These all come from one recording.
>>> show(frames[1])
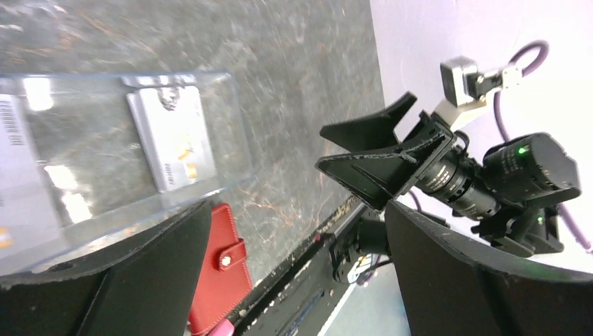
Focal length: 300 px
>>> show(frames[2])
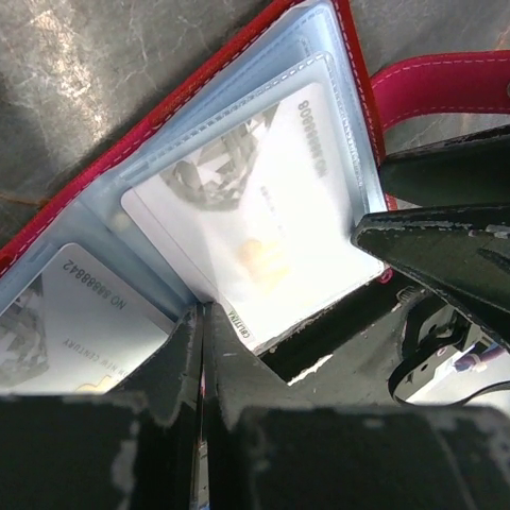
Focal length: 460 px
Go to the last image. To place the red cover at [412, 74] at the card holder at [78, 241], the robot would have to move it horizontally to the left in the image.
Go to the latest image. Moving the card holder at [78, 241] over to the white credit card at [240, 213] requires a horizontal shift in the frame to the right.
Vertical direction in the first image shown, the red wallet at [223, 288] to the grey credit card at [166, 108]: up.
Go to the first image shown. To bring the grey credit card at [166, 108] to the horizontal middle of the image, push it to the right.
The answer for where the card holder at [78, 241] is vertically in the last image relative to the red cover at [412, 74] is down.
